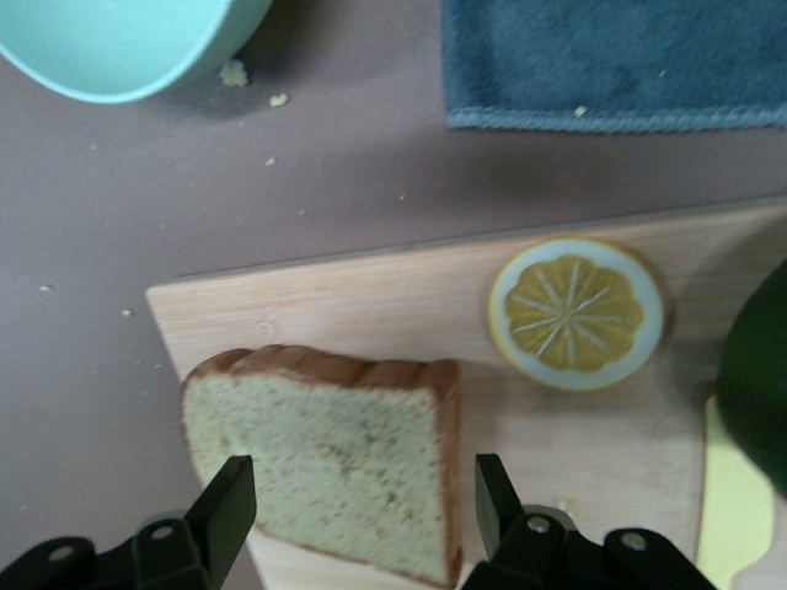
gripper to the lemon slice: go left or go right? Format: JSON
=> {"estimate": "right"}
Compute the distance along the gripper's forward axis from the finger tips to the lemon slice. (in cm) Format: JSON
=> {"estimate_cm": 1.0}
